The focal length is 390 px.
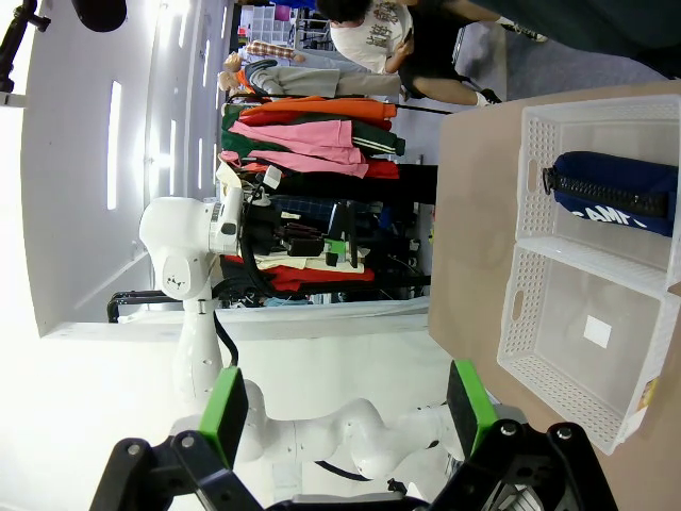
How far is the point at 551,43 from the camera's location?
4.658 feet

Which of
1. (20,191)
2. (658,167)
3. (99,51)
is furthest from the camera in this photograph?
(99,51)

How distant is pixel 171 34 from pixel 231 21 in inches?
138.89

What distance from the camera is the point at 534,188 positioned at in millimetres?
552

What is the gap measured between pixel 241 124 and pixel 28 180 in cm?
118.3

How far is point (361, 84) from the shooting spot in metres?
2.85

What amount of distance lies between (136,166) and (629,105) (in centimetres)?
377.1

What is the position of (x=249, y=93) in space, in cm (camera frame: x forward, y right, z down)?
(274.9, -71.8, -130.0)

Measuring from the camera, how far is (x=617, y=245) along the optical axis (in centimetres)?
43.9

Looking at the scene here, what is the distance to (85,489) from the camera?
1750mm

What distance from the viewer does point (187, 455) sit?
0.09 metres

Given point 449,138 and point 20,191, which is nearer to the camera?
point 449,138

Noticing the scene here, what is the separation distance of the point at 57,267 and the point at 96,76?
1.43 m

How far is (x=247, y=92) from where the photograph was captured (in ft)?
9.04

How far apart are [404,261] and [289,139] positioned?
1835mm

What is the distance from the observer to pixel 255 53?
3.95 m

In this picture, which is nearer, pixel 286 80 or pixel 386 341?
pixel 386 341

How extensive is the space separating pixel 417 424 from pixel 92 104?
2783 millimetres

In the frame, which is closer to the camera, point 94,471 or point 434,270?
point 434,270

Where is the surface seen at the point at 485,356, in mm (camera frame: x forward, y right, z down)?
(776, 309, 205)

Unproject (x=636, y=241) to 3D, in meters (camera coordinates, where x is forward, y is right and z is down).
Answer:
(0.404, 0.389, -0.026)

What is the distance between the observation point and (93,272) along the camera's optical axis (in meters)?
2.33

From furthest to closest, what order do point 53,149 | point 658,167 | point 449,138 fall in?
point 53,149, point 449,138, point 658,167
